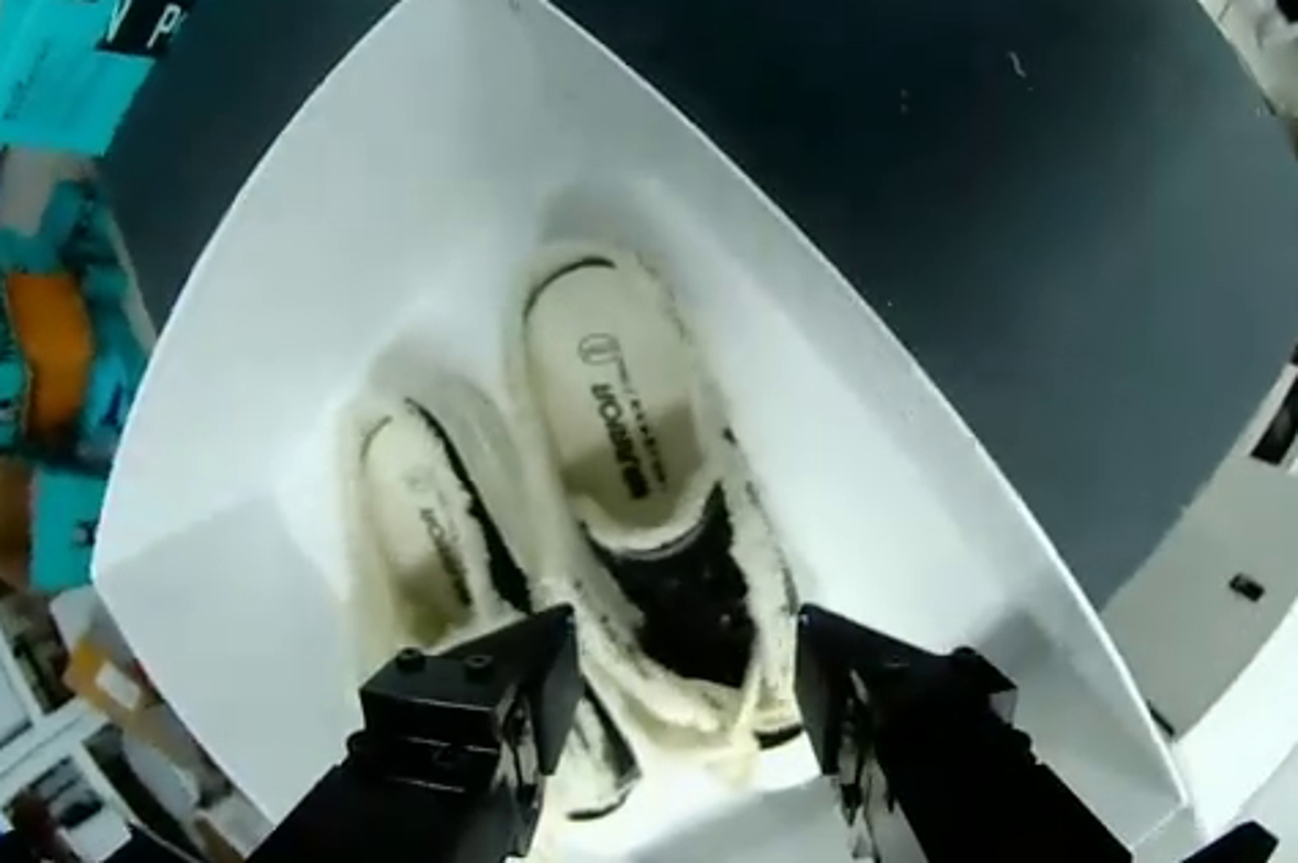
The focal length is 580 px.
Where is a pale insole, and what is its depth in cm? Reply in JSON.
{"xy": [610, 364], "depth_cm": 21.6}
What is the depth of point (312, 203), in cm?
14.3
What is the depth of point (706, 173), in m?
0.238
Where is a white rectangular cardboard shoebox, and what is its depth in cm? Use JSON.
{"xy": [479, 132], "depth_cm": 18.6}
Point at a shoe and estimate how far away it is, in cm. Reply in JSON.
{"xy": [665, 555], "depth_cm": 18.9}
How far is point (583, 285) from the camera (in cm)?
21.2
